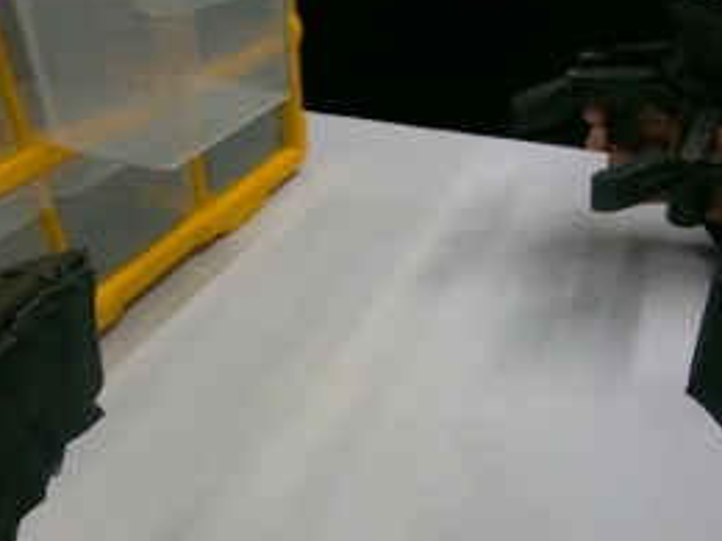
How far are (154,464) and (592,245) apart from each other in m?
0.32

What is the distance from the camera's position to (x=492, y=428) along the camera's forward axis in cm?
29.8

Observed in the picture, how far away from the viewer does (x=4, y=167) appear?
0.27 metres

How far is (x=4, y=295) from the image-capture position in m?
0.07

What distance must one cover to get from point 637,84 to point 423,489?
0.25 m

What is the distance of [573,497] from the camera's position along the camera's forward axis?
0.878ft

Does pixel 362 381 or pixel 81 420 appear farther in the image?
pixel 362 381

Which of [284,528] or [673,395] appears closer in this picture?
[284,528]

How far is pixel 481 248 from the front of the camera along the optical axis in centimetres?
42.9

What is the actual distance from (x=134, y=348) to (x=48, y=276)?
0.923 ft

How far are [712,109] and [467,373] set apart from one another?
0.607 ft

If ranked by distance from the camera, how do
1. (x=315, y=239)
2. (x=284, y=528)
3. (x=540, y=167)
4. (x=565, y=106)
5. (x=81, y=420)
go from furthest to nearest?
1. (x=540, y=167)
2. (x=315, y=239)
3. (x=565, y=106)
4. (x=284, y=528)
5. (x=81, y=420)

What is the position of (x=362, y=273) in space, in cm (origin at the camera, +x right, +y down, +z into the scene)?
(0.1, 0.2, 40.4)

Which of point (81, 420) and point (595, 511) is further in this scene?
point (595, 511)

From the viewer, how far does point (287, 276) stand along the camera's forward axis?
0.40 metres

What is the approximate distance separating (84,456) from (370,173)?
33.3 cm

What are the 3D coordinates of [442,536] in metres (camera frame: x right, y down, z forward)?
(0.033, 0.109, 0.251)

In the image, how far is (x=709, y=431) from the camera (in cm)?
29.8

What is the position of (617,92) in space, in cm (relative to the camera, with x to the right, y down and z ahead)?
(14.9, -10.3, 35.1)

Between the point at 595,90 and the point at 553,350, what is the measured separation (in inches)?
6.08

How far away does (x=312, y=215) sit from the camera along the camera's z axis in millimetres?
469

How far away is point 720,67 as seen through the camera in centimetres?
31.8

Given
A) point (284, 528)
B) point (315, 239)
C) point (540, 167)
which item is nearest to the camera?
point (284, 528)
